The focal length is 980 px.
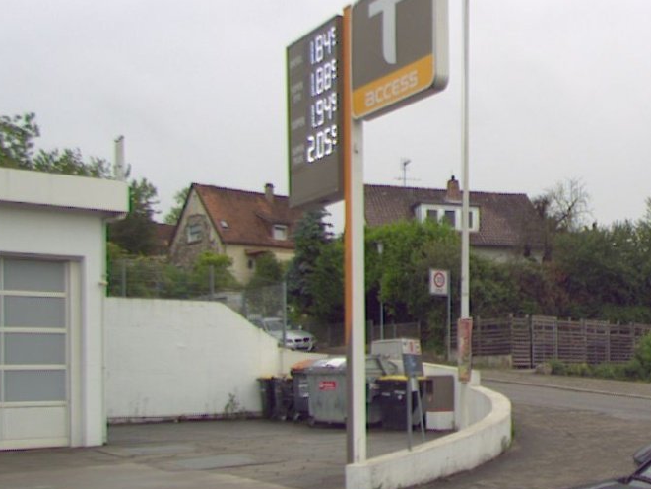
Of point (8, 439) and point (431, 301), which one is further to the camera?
point (431, 301)

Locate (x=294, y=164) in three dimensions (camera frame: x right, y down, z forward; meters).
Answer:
(-0.30, -0.89, 11.98)

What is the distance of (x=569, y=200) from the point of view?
46.4m

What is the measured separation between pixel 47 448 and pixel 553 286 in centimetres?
2746

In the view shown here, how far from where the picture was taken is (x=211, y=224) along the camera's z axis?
243 ft

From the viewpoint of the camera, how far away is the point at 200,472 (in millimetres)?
12793

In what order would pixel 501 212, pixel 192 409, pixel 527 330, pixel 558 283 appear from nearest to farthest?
pixel 192 409
pixel 527 330
pixel 558 283
pixel 501 212

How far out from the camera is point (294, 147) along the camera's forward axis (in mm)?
11953

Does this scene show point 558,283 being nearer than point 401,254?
No

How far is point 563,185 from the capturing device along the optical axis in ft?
153

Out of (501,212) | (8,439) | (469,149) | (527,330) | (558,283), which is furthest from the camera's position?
(501,212)

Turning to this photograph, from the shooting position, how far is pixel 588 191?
45.7 m

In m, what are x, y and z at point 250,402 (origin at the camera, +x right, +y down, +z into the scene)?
(-1.82, 3.87, 25.50)

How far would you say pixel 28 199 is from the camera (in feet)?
57.8

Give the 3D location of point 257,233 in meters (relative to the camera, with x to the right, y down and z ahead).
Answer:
(-4.60, -0.69, 74.97)

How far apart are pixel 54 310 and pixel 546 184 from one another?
1217 inches

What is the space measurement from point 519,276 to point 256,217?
3876 centimetres

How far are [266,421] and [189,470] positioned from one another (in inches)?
404

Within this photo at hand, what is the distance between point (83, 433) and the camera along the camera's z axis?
18.1m

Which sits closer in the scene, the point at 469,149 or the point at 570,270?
the point at 469,149

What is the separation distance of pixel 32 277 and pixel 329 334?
27.0 meters

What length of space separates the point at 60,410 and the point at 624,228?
30076mm

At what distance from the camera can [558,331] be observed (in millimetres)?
40630
